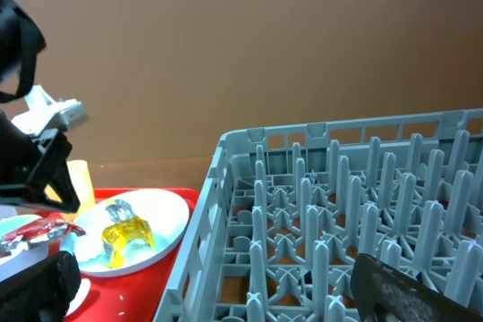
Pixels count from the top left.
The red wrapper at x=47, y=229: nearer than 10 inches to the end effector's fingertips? No.
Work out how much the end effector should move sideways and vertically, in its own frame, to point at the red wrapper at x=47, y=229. Left: 8.7 inches; down: 6.8 inches.
